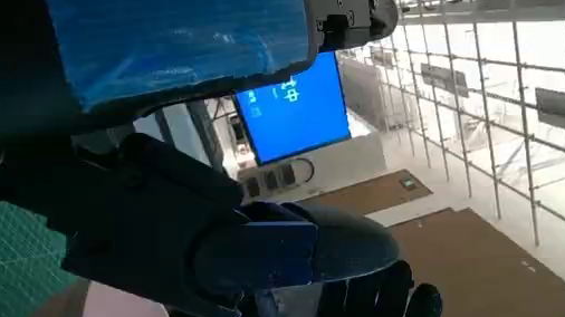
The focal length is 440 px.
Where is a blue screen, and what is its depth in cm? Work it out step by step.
Position in the image: (295, 109)
Endpoints: (245, 125), (342, 93)
Size in pixels = √((342 − 245)² + (125 − 93)²) = 102 px
Real size ≈ 33.6 cm
Depth = focal length × real size ÷ size in pixels = 440 × 33.6 ÷ 102 = 144.9 cm
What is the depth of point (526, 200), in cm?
359.5
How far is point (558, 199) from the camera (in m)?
3.349
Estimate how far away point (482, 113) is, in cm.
395.1
